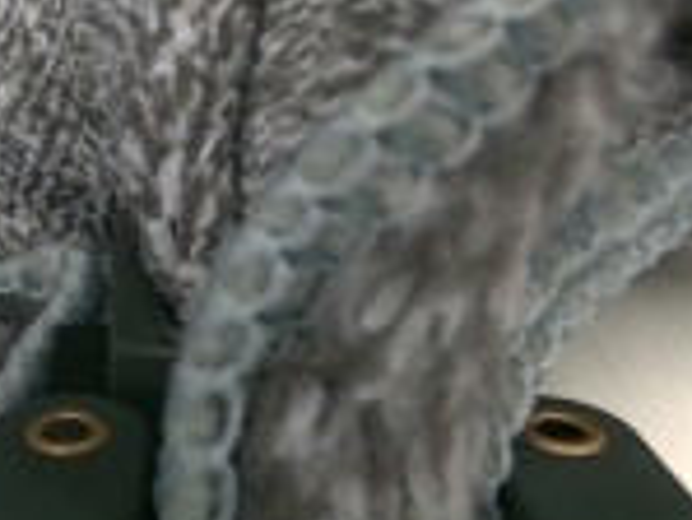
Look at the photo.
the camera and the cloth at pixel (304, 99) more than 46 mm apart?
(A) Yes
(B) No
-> (A)
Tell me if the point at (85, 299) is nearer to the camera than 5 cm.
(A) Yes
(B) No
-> (B)
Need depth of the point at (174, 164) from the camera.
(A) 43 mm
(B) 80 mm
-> (B)
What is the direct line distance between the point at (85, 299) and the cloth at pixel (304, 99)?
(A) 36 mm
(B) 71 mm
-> (A)
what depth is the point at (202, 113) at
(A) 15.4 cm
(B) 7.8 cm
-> (B)
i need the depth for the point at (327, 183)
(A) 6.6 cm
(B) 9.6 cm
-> (A)
